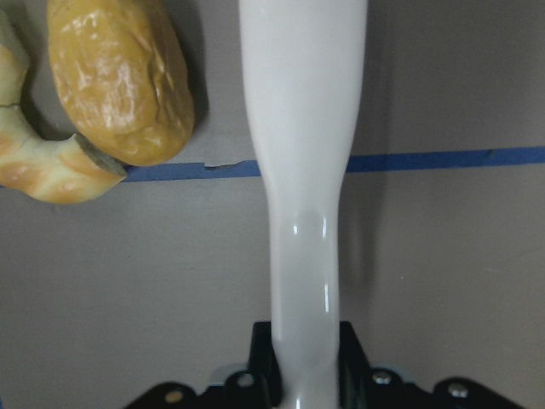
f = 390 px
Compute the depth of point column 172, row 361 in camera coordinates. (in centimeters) 27.4 centimeters.
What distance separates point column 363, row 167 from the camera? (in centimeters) 22.7 centimeters.
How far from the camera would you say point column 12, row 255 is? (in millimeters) 251 millimeters.
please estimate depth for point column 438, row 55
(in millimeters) 207 millimeters.
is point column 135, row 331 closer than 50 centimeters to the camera Yes.
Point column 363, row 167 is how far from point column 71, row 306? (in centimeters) 21.0 centimeters.
